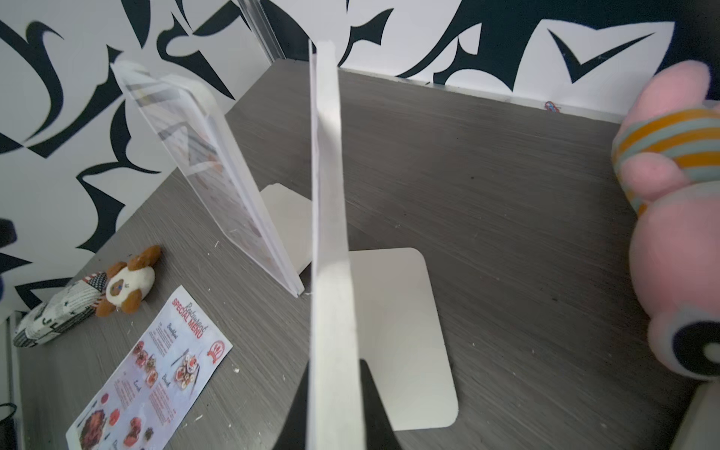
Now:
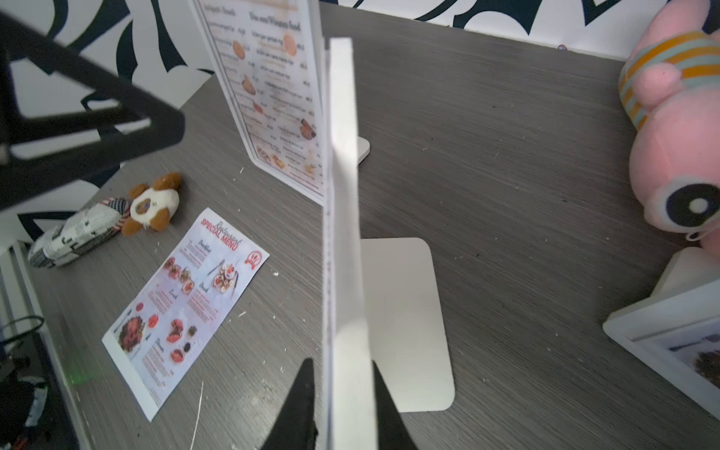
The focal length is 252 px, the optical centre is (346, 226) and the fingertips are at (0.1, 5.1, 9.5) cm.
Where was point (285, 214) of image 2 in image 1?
[252, 297]
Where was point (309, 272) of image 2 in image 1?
[270, 372]
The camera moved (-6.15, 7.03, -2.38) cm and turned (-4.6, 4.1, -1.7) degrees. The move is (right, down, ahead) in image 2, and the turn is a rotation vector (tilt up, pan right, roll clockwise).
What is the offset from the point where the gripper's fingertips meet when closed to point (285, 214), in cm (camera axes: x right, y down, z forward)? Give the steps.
In image 1: (252, 297)
Lens distortion: small, but non-square pixels can throw off triangulation
Depth ~ 34.1 cm
Right of the camera = (x - centre x) * depth / focal length = (285 - 346) * 34.1 / 252 = -8.3 cm
Down from the camera = (y - centre y) * depth / focal length = (214 - 226) * 34.1 / 252 = -1.6 cm
From the fingertips = (right, down, depth) - fingertips = (-8.3, -1.6, 34.1) - (0.1, 5.1, 9.5) = (-8.4, -6.7, 24.6) cm
Between the fingers? no
